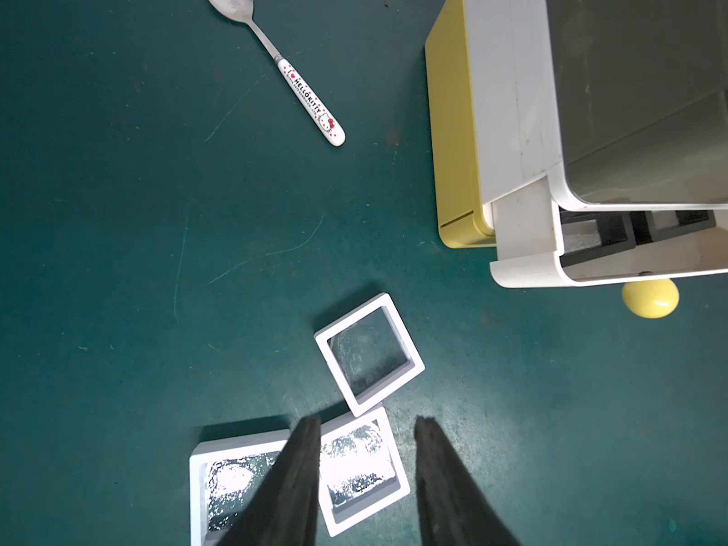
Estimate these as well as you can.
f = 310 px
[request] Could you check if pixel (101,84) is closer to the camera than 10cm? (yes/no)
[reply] no
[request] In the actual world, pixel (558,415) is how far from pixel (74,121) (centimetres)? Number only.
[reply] 47.6
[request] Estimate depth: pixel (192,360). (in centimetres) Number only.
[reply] 23.8
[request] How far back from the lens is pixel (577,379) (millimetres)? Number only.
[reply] 304
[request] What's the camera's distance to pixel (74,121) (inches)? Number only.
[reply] 9.1
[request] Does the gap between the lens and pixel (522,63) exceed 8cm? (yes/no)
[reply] yes
